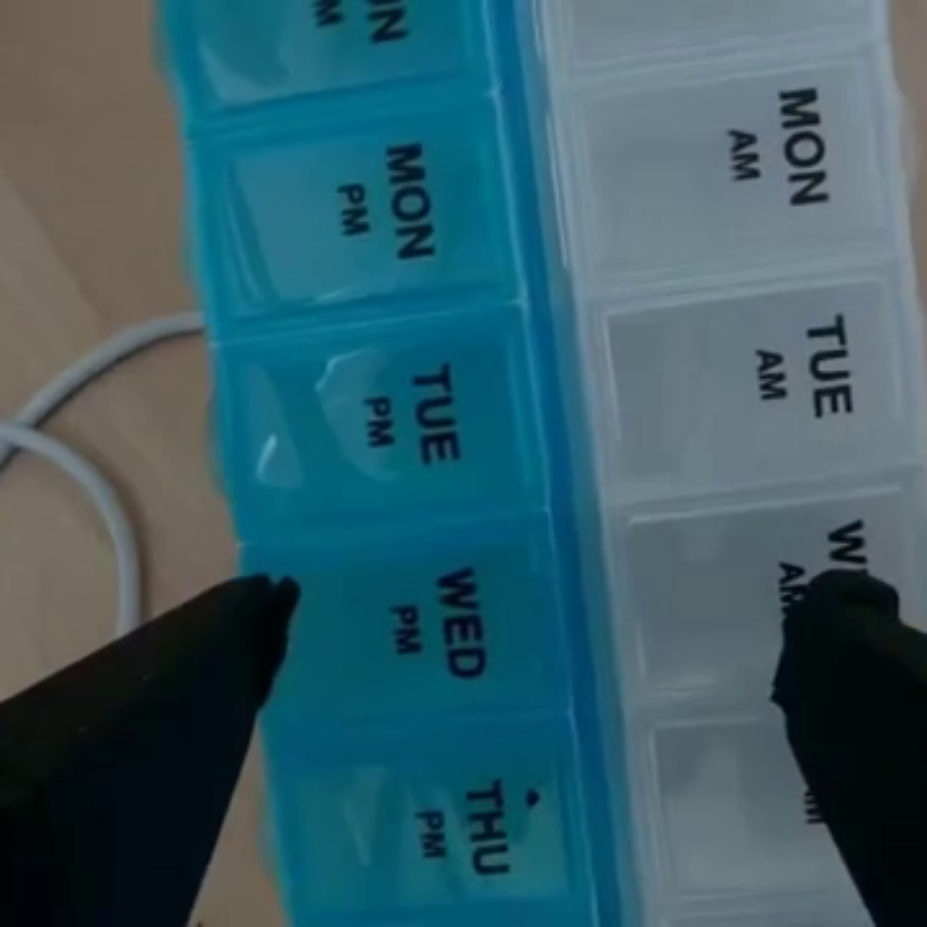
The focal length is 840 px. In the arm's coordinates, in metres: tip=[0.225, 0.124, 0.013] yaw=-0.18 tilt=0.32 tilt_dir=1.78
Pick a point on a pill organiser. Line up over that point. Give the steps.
Pill organiser: at (554, 387)
Spot straight below the gripper: (512, 609)
Offset right in the image ≈ 0.006 m
Offset up in the image ≈ 0.029 m
Image right, in the arm's axes = (cos(yaw), sin(yaw)) = (cos(-0.18), sin(-0.18)) = (0.984, -0.179)
Image up, in the arm's axes = (-sin(yaw), cos(yaw)) = (0.179, 0.984)
Move = offset right × image right + offset up × image up = 0.006 × (0.984, -0.179) + 0.029 × (0.179, 0.984) = (0.011, 0.027) m
Goal = tip + move = (0.225, 0.124) + (0.011, 0.027) = (0.236, 0.151) m
Length of the move = √(0.011² + 0.027²) = 0.029 m
Lined up to begin with (within 0.02 m)? 0.029 ≥ 0.02, so no
